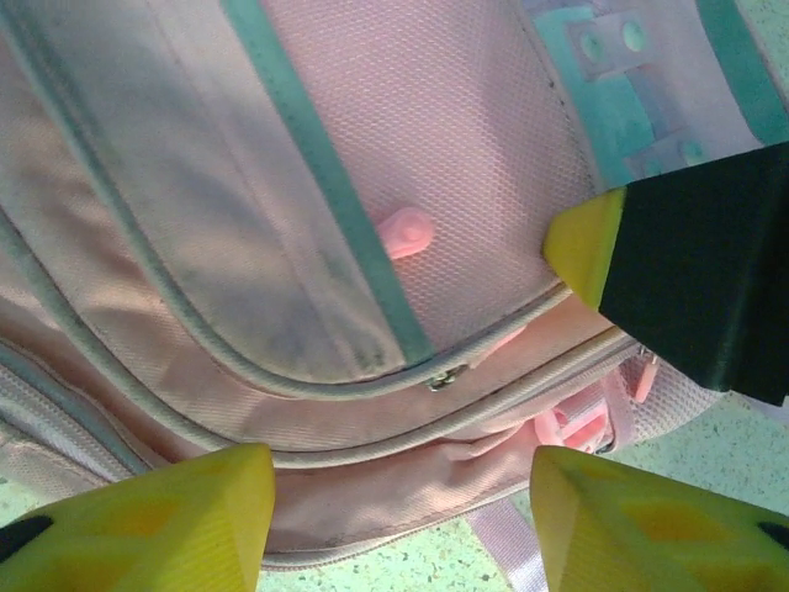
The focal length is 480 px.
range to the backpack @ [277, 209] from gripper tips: 8.4 centimeters
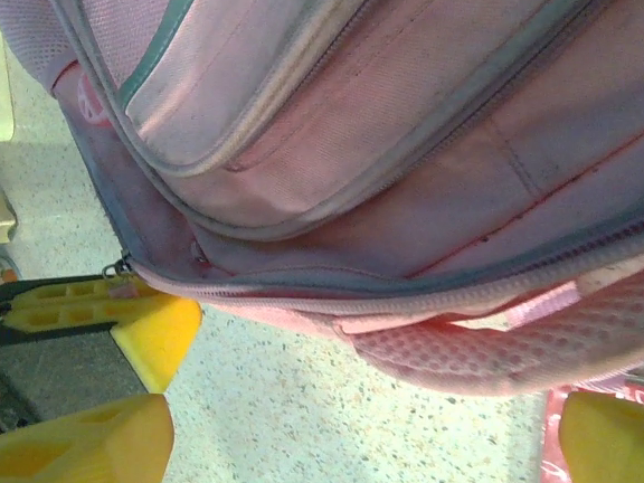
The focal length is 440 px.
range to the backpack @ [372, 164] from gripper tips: 7.3 centimeters
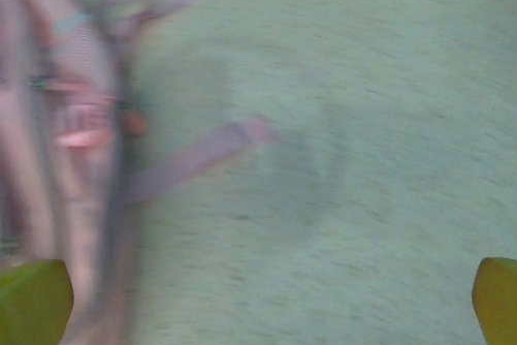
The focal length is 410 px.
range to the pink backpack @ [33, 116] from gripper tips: 25.3 centimeters
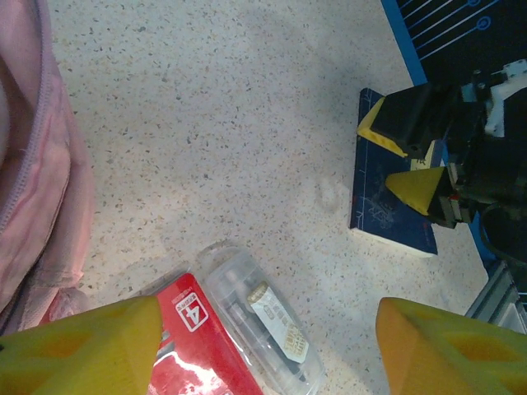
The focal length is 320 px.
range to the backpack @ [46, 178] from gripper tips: 11.5 centimeters
